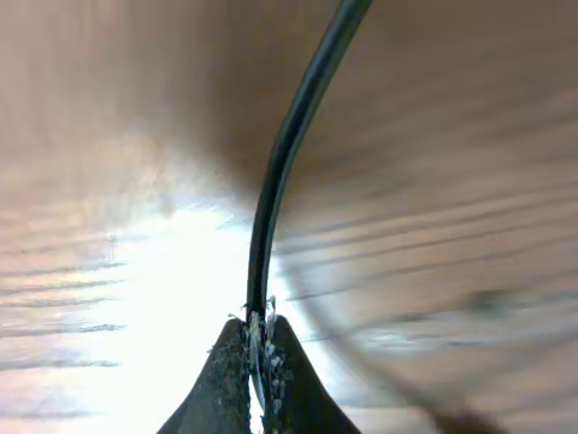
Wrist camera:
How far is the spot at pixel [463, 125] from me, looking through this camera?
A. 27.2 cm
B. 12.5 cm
B.
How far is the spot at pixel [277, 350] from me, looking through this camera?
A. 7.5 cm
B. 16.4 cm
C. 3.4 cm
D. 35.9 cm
A.
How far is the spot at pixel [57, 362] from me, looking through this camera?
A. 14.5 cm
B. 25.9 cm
A.
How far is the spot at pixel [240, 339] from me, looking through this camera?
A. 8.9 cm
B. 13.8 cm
A.
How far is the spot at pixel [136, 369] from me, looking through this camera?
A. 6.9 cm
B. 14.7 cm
B.
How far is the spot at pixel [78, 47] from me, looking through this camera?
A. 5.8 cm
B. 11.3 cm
B.
